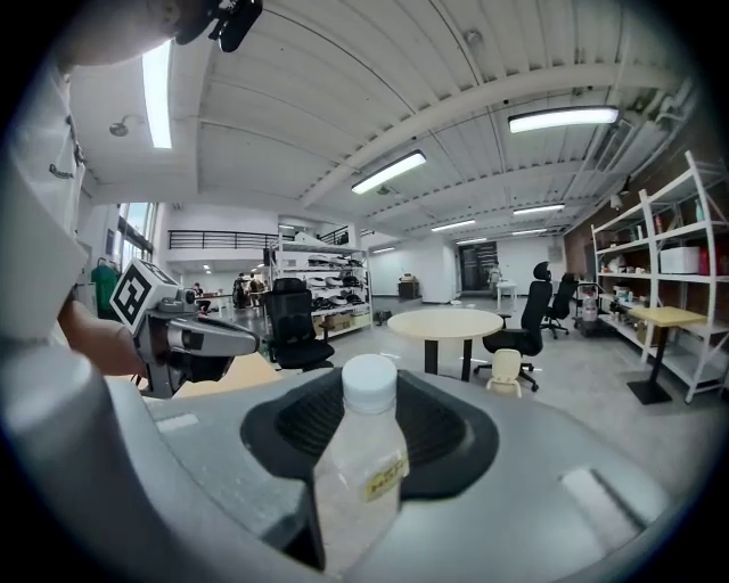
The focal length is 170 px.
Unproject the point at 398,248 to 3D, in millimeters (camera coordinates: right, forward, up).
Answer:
(962, 5971, 1470)

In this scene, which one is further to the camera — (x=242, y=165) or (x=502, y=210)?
(x=502, y=210)

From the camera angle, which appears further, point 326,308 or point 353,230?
point 353,230

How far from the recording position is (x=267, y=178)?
214.5 centimetres

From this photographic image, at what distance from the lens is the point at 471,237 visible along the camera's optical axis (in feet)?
17.758

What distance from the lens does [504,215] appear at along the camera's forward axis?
12.015 ft

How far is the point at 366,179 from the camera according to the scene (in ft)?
6.746

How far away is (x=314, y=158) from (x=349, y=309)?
108.88 inches

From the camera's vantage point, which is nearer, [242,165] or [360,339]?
[242,165]

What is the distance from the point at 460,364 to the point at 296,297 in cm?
205.0

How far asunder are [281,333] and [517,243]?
7.261 meters

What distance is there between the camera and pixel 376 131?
154.3cm

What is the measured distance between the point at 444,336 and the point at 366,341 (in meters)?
2.351

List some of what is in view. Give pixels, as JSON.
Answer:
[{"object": "clear plastic bottle", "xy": [359, 479]}]

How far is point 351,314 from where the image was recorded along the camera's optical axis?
139.22 inches

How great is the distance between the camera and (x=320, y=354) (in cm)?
136.2

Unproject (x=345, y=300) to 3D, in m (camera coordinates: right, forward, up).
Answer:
(-0.513, 3.481, -0.200)

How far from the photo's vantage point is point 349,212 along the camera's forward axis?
3.847 meters
